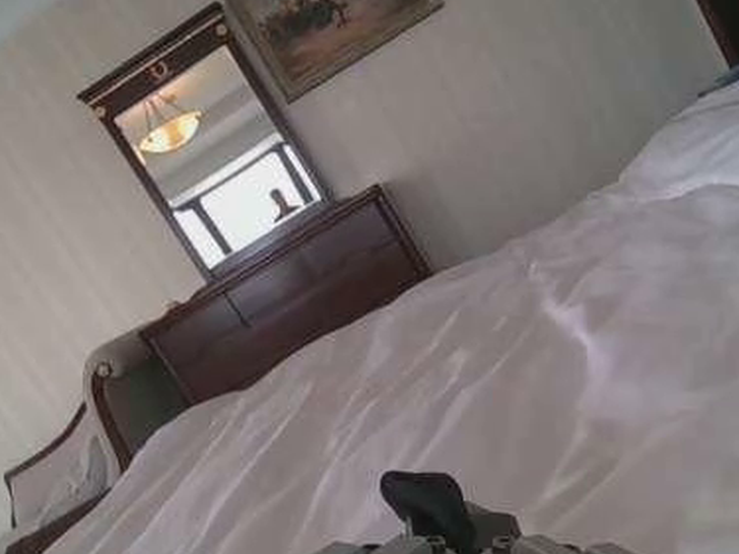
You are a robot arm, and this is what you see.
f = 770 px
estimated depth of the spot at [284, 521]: 2.2 feet
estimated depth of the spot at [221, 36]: 11.2 feet
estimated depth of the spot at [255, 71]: 11.3 feet
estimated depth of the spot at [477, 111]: 11.2 feet
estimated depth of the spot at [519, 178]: 11.3 feet
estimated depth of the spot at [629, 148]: 11.1 feet
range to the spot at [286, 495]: 2.4 feet
